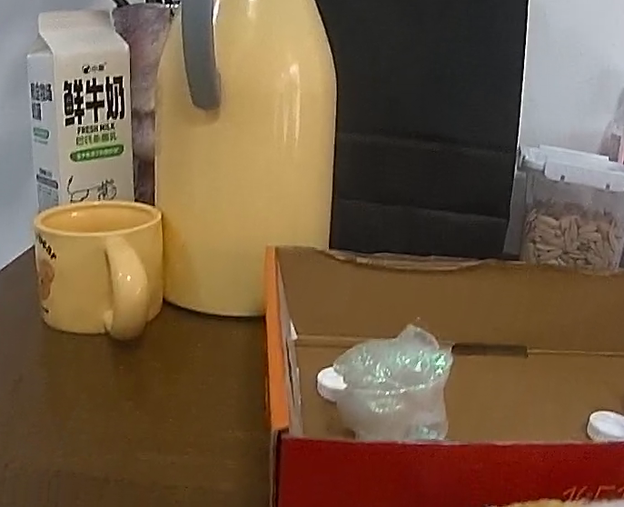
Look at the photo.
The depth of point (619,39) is 664 mm.
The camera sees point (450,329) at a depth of 469 mm.
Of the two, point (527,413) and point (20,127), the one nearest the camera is point (527,413).
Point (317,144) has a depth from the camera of 501 mm.
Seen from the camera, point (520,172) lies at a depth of 615 mm.
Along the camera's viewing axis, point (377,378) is 326 mm out.
